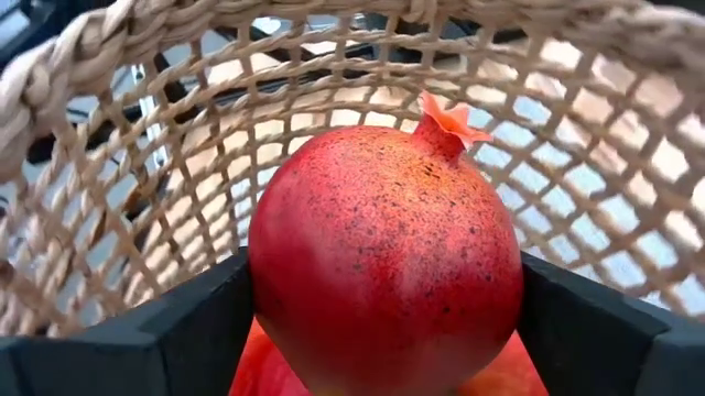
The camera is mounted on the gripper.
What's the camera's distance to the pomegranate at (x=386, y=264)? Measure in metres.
The camera is 0.075 m from the pomegranate at (x=386, y=264).

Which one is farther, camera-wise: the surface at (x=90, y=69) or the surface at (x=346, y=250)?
The surface at (x=90, y=69) is farther.

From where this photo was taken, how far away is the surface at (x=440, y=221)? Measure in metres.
It's roughly 0.078 m from the lens.

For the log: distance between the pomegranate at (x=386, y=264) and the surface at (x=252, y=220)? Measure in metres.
Estimated: 0.039 m.

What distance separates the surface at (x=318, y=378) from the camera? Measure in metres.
Approximately 0.088 m.

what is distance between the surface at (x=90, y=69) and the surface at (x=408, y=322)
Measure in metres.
Roughly 0.140 m in a straight line.

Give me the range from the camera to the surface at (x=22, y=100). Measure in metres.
Looks like 0.112 m.

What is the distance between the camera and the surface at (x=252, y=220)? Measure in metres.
That's 0.095 m.

